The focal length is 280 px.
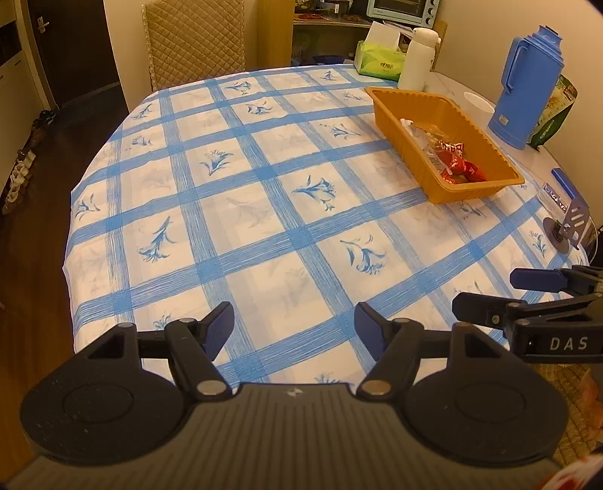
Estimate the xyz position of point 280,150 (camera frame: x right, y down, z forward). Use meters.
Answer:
(-0.021, -0.139, 0.425)

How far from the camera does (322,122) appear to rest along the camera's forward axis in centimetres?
48.2

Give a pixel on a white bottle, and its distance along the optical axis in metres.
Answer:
(417, 58), 0.524 metres

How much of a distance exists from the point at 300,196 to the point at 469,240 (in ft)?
0.83

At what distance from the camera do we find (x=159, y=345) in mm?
87

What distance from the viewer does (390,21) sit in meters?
1.02

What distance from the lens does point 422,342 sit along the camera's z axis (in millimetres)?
85

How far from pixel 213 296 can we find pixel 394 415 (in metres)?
0.26

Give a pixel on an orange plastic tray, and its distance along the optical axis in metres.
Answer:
(392,102), 0.476 metres

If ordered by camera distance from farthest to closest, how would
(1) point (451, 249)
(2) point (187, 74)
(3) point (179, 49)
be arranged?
(2) point (187, 74), (3) point (179, 49), (1) point (451, 249)

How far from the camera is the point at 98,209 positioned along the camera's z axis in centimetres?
34.0

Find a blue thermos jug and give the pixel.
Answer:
(528, 83)

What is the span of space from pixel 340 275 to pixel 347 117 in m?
0.34

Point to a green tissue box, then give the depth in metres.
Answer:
(381,62), 0.608 metres

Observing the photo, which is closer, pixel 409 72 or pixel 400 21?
pixel 409 72

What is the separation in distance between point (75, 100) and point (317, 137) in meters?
3.11

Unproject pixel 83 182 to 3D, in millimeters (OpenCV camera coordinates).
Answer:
(-358, -95, 371)

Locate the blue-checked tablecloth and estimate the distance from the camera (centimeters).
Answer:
[264, 196], 36.7 centimeters

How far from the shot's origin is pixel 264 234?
333 mm

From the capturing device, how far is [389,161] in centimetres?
43.2

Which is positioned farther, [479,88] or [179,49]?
[479,88]

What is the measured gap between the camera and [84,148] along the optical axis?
5.140 feet
